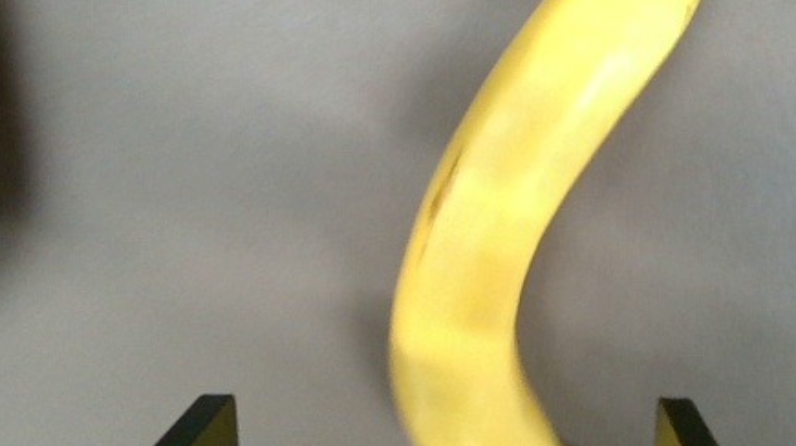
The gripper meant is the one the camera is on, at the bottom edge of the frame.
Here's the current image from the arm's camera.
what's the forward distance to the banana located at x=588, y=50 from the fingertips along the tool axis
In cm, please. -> 2.7
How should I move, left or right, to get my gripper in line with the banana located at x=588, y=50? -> right
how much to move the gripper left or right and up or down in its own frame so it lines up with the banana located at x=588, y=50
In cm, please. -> right by 3.5; up by 9.1
